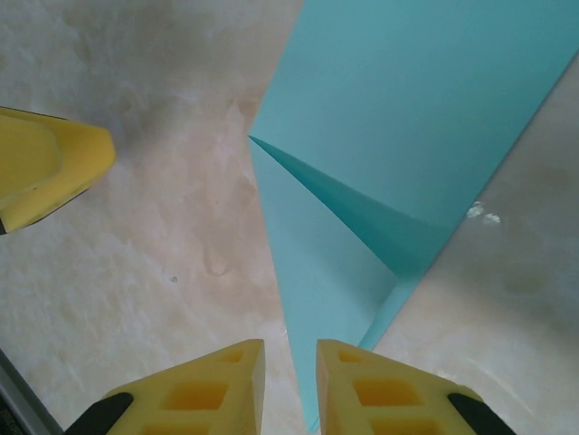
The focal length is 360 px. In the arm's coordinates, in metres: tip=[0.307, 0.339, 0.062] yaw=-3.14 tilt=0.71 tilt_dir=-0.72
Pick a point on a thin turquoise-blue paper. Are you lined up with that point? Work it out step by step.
Thin turquoise-blue paper: at (396, 103)
Spot straight below the gripper: (367, 310)
Error right in the picture ≈ 0.012 m
Error up in the picture ≈ 0.079 m
Picture right, in the arm's axes = (cos(yaw), sin(yaw)) = (cos(-3.14), sin(-3.14)) = (-1.000, -0.002)
Picture up, in the arm's axes = (-sin(yaw), cos(yaw)) = (0.002, -1.000)
Move = error right · picture right + error up · picture up = 0.012 · (-1.000, -0.002) + 0.079 · (0.002, -1.000) = (-0.012, -0.079) m
New position = tip + move = (0.307, 0.339) + (-0.012, -0.079) = (0.295, 0.260) m
Distance to move = √((-0.012)² + (-0.079)²) = 0.080 m
Lined up (within 0.02 m)? 0.080 ≥ 0.02, so no
